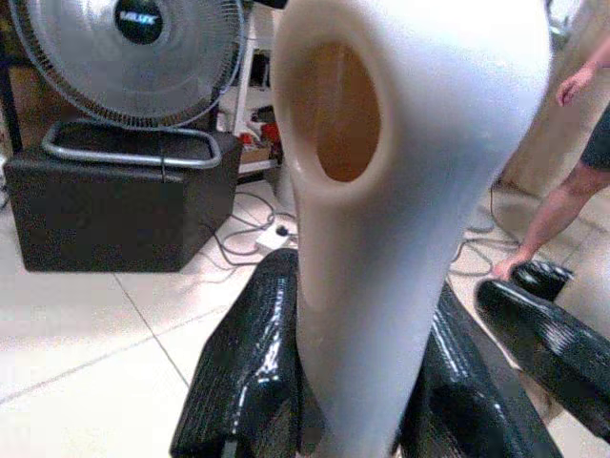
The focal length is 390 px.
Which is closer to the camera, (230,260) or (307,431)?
(307,431)

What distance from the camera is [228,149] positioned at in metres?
1.064

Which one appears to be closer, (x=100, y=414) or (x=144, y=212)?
(x=100, y=414)

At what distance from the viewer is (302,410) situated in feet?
0.209

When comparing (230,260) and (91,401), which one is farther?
(230,260)

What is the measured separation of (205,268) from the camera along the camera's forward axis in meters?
1.062

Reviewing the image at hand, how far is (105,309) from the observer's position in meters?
0.878

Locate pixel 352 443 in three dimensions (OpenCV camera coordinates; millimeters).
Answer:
(7, 35, 63)

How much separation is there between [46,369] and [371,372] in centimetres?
89.8

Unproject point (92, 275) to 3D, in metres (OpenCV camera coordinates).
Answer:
(-0.527, 0.114, 0.946)

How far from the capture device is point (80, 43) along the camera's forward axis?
754mm

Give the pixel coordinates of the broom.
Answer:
[381, 191]

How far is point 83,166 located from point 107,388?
1.505ft

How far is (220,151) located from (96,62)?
1.120ft

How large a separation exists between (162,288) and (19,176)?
1.267 feet

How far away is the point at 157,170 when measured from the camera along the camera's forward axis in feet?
2.862

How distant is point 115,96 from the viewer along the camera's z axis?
2.652ft

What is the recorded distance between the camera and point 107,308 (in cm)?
88.1
